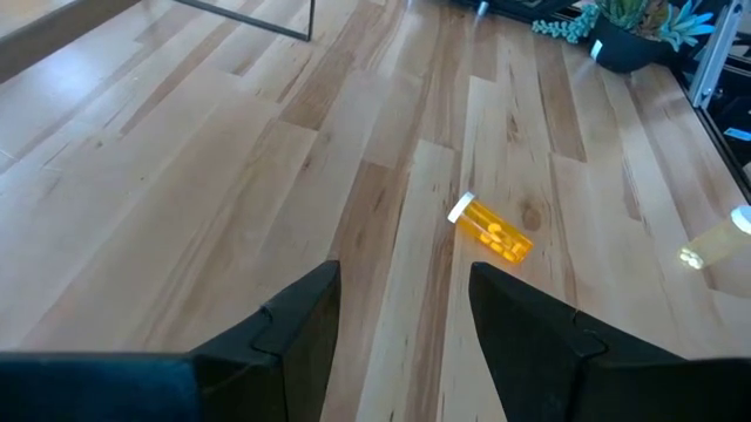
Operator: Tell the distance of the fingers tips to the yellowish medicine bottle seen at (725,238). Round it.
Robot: 33 cm
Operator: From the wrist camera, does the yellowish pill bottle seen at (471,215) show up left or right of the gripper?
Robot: Right
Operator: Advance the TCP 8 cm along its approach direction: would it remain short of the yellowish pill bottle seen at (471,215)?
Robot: Yes
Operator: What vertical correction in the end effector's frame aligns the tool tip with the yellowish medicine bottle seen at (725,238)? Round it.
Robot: Down 6 cm
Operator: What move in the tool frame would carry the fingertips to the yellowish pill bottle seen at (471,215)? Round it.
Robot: Right 6 cm; down 5 cm; forward 18 cm
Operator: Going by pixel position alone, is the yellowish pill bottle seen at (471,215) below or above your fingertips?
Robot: Above
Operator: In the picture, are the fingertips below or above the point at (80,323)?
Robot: Above
